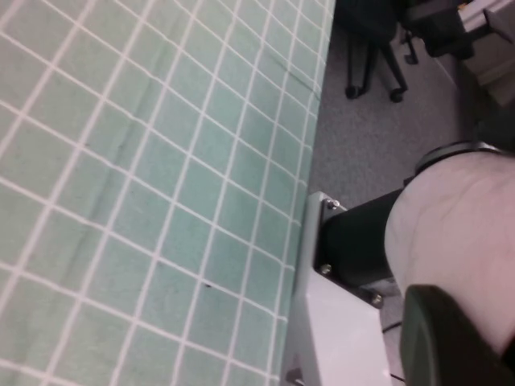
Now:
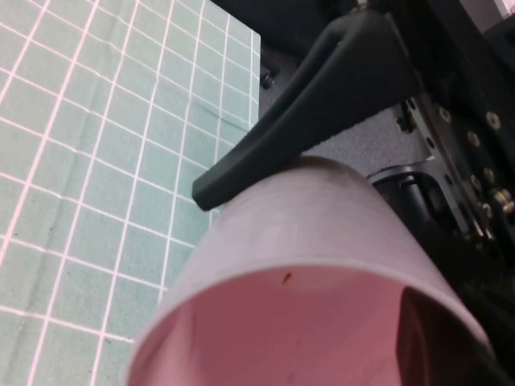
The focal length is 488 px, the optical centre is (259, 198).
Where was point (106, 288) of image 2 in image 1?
[164, 214]
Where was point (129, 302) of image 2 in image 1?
[184, 232]
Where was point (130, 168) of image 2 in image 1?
[199, 103]
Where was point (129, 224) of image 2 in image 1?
[191, 157]
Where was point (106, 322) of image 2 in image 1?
[161, 245]
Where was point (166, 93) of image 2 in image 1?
[240, 36]
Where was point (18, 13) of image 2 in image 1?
out of view
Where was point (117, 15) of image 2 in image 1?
out of view
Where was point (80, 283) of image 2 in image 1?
[141, 204]
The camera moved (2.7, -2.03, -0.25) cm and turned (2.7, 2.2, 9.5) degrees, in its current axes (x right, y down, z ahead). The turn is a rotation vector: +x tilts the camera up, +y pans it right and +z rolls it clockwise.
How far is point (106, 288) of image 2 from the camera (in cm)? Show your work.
Same point in image 1: (164, 214)
Lens distortion: small
Without the rotation = (164, 214) rotated by (-2.7, -2.2, -9.5) degrees = (150, 254)
Shift in x = 150 - 106 = 44 px
Pixels from centre = 150 - 259 = -109 px
Depth = (focal length * move right - pixels from centre * move ahead) / shift = (488 * 2.7 - (-109) * (-0.25)) / 44 = (1317.6 - 27.25) / 44 = 1290.35 / 44 = 29.3 cm
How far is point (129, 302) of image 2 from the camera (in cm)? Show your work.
Same point in image 1: (184, 232)
Lens distortion: small
Without the rotation = (184, 232) rotated by (-2.7, -2.2, -9.5) degrees = (173, 269)
Shift in x = 173 - 129 = 44 px
Pixels from centre = 173 - 259 = -86 px
Depth = (focal length * move right - pixels from centre * move ahead) / shift = (488 * 2.7 - (-86) * (-0.25)) / 44 = (1317.6 - 21.5) / 44 = 1296.1 / 44 = 29.5 cm
